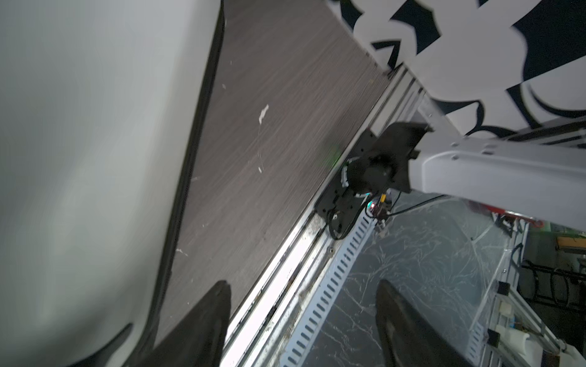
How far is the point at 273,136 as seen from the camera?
0.358 metres

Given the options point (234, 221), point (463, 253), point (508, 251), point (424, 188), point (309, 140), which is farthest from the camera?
point (508, 251)

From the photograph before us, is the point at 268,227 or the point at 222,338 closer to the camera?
the point at 222,338

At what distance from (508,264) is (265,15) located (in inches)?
32.01

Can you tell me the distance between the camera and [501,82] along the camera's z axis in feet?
1.351

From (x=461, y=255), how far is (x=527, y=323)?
23.2 cm

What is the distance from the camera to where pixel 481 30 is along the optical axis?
0.376 m

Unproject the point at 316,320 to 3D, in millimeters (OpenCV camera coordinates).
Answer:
(39, 207, 343)

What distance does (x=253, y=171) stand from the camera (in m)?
0.338

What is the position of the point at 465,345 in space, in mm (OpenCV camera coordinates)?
(370, 325, 446)

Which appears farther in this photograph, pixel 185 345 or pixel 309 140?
pixel 309 140

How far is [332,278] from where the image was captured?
36.3cm

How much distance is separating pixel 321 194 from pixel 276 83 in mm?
206

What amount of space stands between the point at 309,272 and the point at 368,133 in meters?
0.276

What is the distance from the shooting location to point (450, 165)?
0.217 m

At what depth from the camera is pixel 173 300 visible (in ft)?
0.914

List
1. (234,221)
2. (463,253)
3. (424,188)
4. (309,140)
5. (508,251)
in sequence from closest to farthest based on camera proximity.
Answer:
1. (424,188)
2. (234,221)
3. (309,140)
4. (463,253)
5. (508,251)

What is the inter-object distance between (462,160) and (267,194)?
0.257m

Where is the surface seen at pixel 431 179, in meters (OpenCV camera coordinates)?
(0.164, -0.004, 0.241)

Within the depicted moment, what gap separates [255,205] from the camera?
1.091 feet

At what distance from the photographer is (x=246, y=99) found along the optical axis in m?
0.349

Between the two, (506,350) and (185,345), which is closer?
(185,345)

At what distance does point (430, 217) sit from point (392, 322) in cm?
47.3
